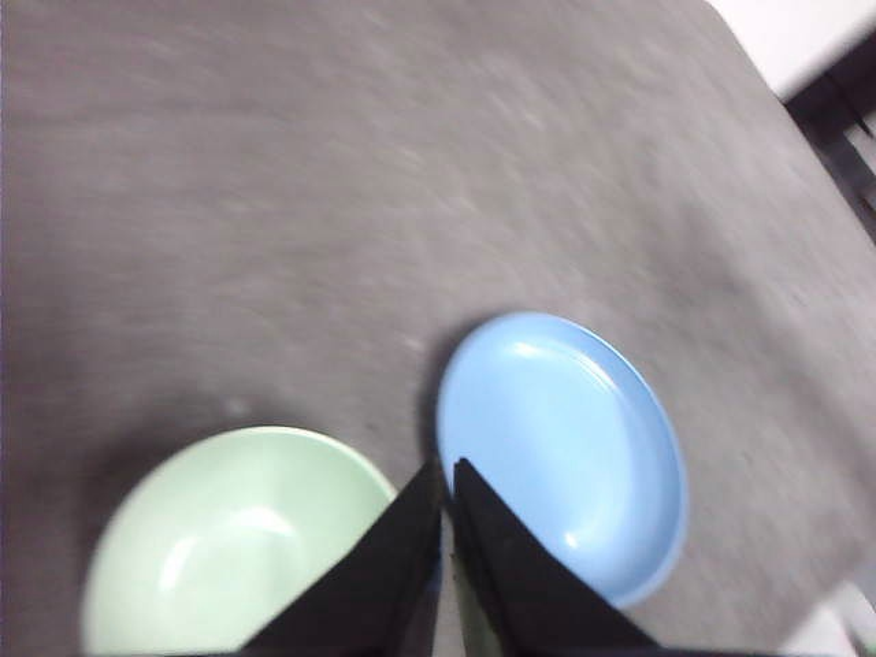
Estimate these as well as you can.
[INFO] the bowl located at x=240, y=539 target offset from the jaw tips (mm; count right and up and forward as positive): [-107, -142, +156]
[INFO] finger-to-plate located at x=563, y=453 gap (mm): 325
